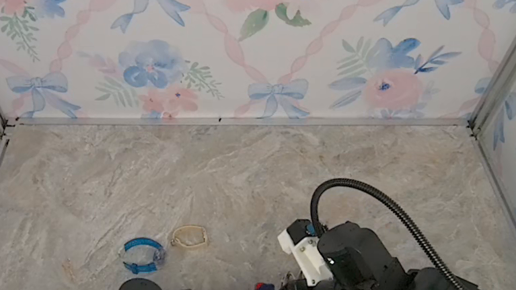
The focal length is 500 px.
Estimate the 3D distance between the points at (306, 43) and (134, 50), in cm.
38.1
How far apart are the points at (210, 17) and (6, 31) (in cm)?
43.7
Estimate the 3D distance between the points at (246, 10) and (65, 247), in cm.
61.4
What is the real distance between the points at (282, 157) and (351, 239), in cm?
61.1
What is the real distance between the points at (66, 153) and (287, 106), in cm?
54.6
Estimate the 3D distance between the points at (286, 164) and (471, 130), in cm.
49.7
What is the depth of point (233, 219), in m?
1.07
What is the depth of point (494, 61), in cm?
113.5
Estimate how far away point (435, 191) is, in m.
1.11
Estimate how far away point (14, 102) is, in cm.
123.6
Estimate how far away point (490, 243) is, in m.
1.03
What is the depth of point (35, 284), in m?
0.96
